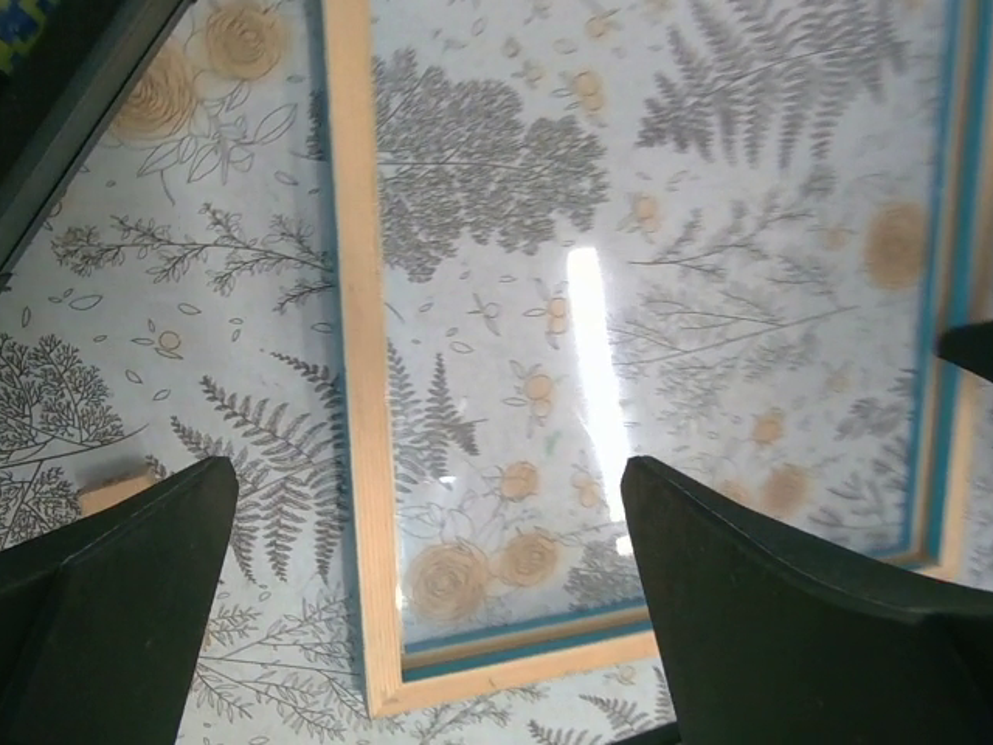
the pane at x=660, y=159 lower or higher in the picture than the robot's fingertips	higher
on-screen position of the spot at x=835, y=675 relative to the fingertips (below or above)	below
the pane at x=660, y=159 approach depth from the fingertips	18.8cm
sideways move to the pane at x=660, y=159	10.0cm to the right
